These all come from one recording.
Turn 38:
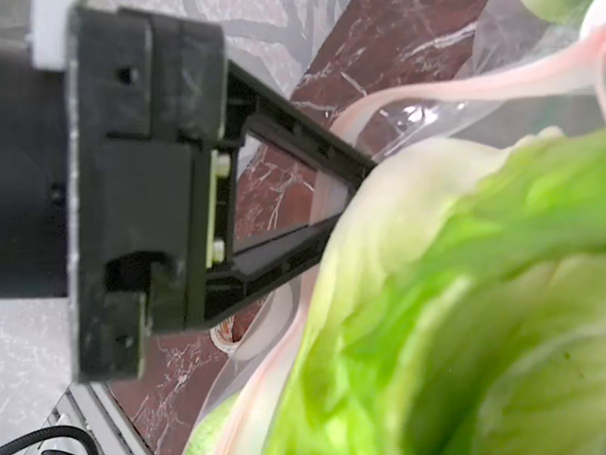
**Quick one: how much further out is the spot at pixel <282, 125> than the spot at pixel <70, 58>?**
5.5 cm

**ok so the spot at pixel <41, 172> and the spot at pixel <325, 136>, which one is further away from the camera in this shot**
the spot at pixel <325, 136>

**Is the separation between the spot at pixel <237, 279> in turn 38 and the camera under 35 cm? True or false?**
true

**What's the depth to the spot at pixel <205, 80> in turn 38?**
10.3 cm

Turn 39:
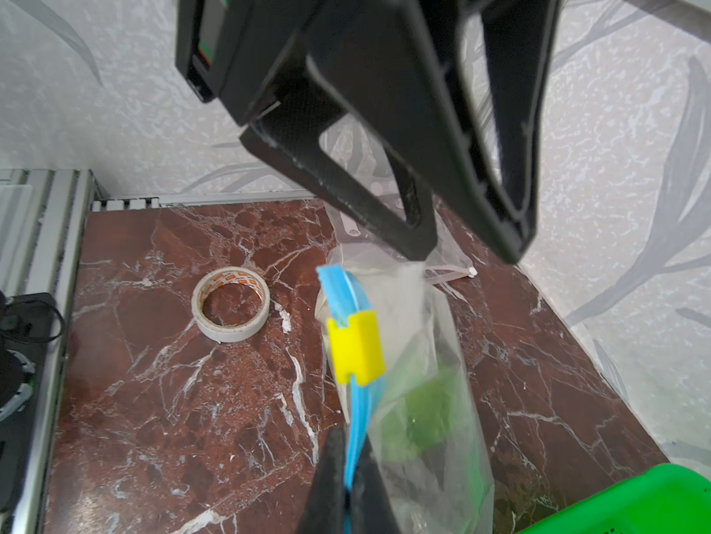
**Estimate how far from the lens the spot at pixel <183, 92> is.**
43.0 cm

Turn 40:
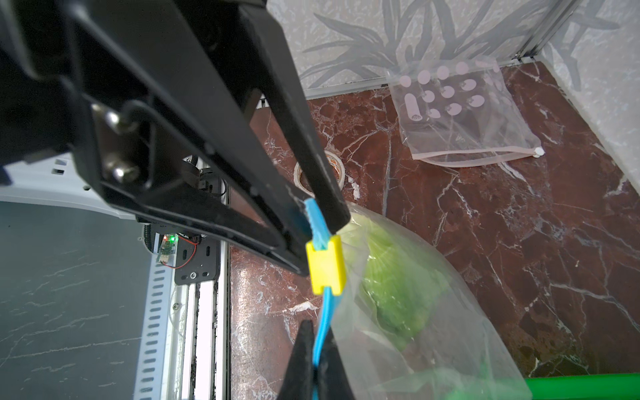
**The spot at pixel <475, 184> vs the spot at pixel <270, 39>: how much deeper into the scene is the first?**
32.4 cm

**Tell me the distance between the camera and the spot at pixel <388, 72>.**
46.9 cm

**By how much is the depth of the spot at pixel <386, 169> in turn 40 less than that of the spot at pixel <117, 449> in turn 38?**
14.7 cm

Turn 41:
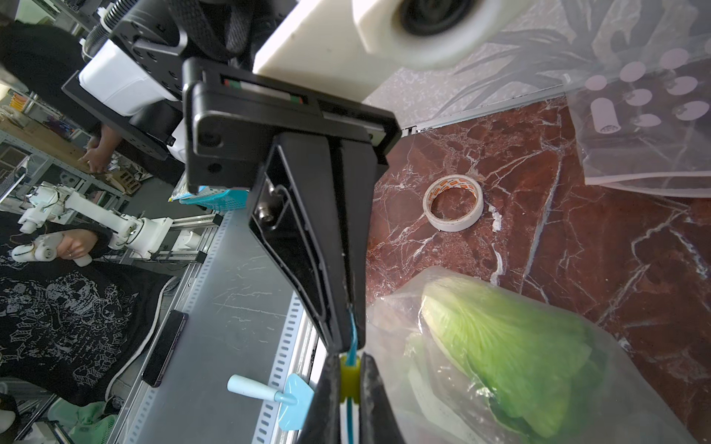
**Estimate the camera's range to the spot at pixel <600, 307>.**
28.9 cm

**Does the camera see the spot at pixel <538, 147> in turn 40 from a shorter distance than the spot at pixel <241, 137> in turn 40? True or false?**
false

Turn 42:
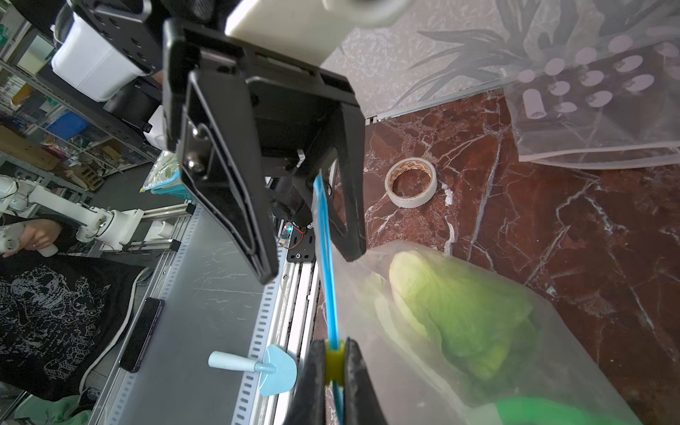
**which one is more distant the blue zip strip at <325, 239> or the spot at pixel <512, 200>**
the spot at pixel <512, 200>

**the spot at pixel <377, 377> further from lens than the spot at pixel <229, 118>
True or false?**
true

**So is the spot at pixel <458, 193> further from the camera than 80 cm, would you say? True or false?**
false

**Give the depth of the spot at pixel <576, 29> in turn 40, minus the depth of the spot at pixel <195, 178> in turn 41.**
34.5 cm

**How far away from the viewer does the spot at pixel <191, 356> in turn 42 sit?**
52.7 cm

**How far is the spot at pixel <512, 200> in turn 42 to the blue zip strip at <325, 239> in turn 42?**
38.3 cm

